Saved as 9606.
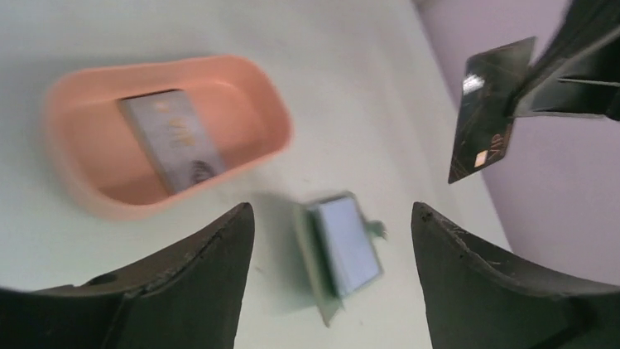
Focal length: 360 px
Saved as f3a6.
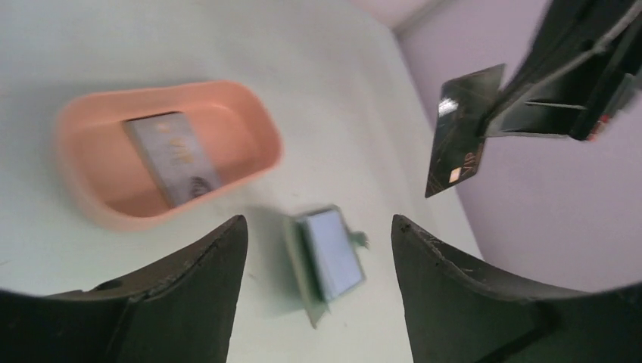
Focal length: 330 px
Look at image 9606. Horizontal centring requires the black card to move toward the left.
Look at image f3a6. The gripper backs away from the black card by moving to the left.
